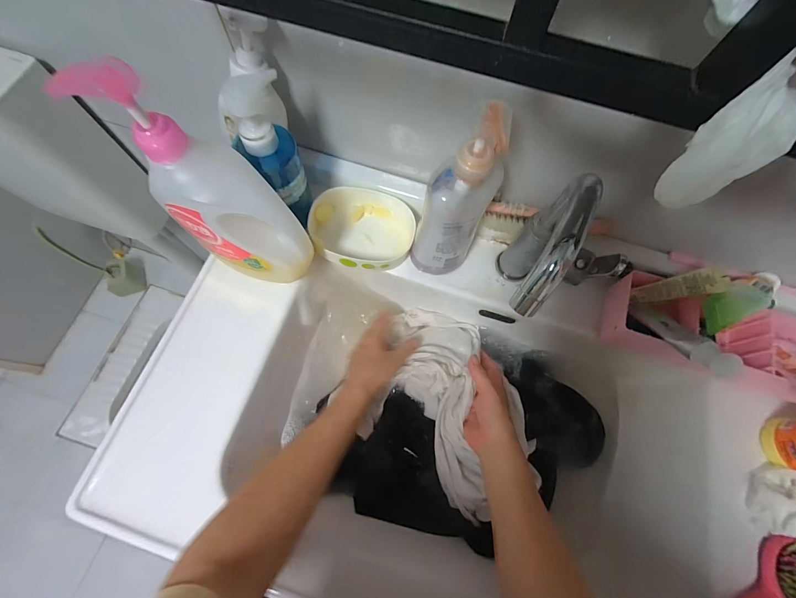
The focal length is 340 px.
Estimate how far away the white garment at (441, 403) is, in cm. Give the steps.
Edge pixels: (409, 310), (488, 521)
Actual span: about 31.8 cm
Span in pixels = sqrt((488 - 409)^2 + (521 - 310)^2) = 225 px
Distance from the camera = focal length * actual span / span in pixels = 340 * 31.8 / 225 = 48.1 cm
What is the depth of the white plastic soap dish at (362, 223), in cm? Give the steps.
Edge pixels: (307, 228), (416, 228)
Actual span: about 14.7 cm
Span in pixels = 416 - 307 = 109 px
Distance from the camera = focal length * actual span / span in pixels = 340 * 14.7 / 109 = 45.9 cm
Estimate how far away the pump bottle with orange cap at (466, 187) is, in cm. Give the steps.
Edge pixels: (502, 104), (423, 272)
Actual span: about 20.7 cm
Span in pixels = sqrt((502 - 423)^2 + (272 - 104)^2) = 186 px
Distance from the camera = focal length * actual span / span in pixels = 340 * 20.7 / 186 = 37.8 cm
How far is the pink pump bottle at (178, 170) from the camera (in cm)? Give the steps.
Edge pixels: (83, 62), (299, 279)
Actual span: about 29.8 cm
Span in pixels = sqrt((299 - 83)^2 + (279 - 62)^2) = 306 px
Distance from the camera = focal length * actual span / span in pixels = 340 * 29.8 / 306 = 33.1 cm
